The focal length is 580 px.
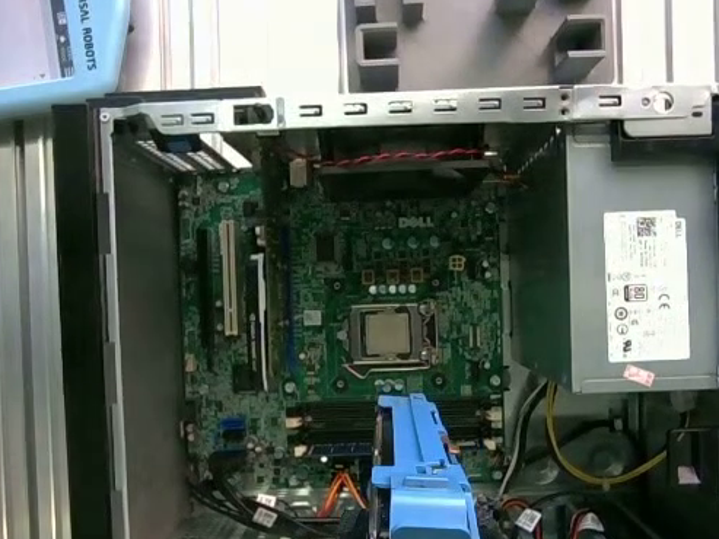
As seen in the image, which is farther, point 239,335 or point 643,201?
point 239,335

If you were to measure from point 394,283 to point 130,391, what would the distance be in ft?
0.652

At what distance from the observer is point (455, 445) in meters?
0.417

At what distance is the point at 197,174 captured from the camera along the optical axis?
17.67 inches

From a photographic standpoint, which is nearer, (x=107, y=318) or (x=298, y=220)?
(x=107, y=318)

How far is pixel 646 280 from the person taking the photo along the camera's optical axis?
292 mm

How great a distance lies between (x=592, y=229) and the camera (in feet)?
0.967

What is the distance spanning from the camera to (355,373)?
17.06 inches

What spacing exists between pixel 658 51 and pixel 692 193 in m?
0.216

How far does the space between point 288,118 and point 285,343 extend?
6.94 inches

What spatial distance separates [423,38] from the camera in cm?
45.5

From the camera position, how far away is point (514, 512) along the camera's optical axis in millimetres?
396

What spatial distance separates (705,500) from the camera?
1.019ft

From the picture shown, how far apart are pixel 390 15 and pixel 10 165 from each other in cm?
32.3

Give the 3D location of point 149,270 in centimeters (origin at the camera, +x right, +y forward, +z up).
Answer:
(-13.3, 37.1, -0.1)

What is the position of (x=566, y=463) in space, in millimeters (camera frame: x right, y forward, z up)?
(146, 391, -137)

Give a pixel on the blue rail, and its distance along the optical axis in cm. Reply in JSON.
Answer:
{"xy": [420, 493], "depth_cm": 12.9}

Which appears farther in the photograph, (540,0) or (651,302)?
(540,0)
